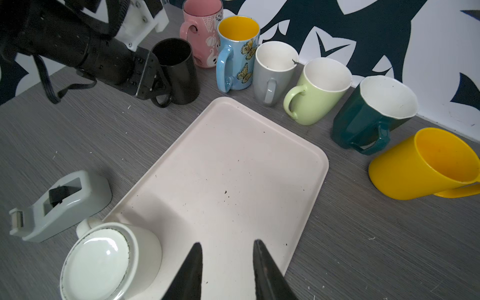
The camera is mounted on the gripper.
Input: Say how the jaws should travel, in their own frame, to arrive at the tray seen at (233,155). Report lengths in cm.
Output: 0.2 cm to the right / 6.7 cm down / 23.1 cm forward
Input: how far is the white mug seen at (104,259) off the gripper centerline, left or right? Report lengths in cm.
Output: 14.0 cm to the left
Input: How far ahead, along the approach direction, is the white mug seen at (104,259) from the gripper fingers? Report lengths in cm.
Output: 5.2 cm
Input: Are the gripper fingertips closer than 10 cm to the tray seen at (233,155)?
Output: No
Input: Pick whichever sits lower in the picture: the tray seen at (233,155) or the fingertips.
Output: The fingertips
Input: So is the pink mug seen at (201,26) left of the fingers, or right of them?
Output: Left
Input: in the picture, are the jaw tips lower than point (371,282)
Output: No
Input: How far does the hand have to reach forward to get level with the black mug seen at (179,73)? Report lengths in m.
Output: 0.287 m
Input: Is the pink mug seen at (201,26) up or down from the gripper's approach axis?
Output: Up
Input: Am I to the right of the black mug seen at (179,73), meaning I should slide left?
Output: Yes
